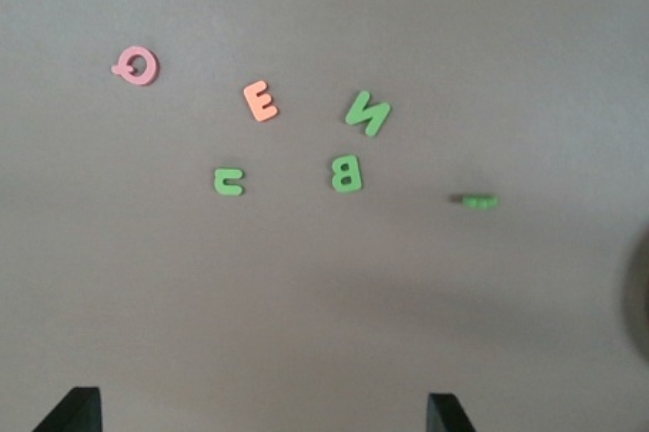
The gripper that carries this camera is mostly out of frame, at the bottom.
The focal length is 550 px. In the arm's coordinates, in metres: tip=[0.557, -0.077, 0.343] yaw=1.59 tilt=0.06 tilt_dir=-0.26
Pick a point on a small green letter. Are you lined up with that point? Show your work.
Small green letter: pixel (347, 174)
Where the gripper would land: (294, 222)
Offset right in the image ≈ 0.048 m
Offset up in the image ≈ 0.043 m
Image right, in the arm's axes = (cos(yaw), sin(yaw)) = (cos(1.59), sin(1.59)) = (-0.019, 1.000)
Image up, in the arm's axes = (-sin(yaw), cos(yaw)) = (-1.000, -0.019)
Move = offset right × image right + offset up × image up = 0.048 × (-0.019, 1.000) + 0.043 × (-1.000, -0.019) = (-0.044, 0.047) m
Target = tip + move = (0.557, -0.077) + (-0.044, 0.047) = (0.513, -0.030) m
Distance to move = √((-0.044)² + 0.047²) = 0.064 m
Lined up (within 0.02 m)? 0.064 ≥ 0.02, so no
